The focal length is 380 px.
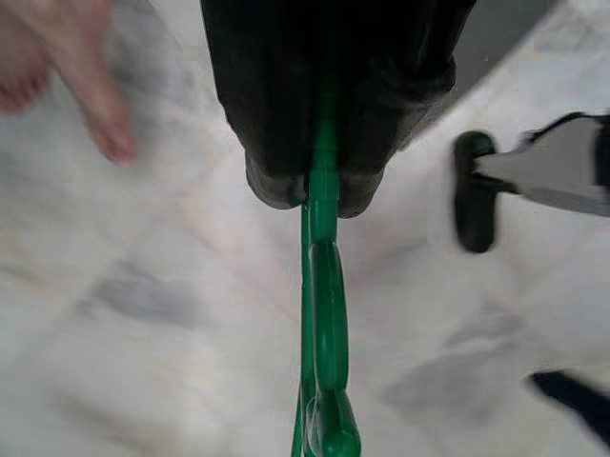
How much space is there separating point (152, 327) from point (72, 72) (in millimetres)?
374

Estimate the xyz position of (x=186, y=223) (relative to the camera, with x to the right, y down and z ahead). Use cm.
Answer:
(-18.9, -1.8, 59.9)

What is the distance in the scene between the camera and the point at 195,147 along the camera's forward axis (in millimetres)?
599

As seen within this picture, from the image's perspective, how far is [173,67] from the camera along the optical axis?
0.596 m

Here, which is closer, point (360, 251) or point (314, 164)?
point (314, 164)

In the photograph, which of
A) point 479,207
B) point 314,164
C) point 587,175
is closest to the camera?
point 314,164

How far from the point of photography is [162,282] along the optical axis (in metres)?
0.604

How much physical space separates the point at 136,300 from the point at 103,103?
298 mm

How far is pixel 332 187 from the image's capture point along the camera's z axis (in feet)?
0.236

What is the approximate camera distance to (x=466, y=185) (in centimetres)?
58.4

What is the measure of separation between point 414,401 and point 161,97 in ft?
2.083

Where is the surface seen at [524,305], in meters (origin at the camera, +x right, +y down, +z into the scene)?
(0.367, 0.119, 0.632)

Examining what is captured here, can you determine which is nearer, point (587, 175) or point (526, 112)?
point (587, 175)

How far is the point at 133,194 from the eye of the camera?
23.45 inches

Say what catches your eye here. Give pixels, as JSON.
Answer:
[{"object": "glossy green plastic hanger", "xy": [324, 333]}]

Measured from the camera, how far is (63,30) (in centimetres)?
40.6

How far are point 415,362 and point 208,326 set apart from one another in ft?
1.118

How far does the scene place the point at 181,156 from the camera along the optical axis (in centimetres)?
59.8
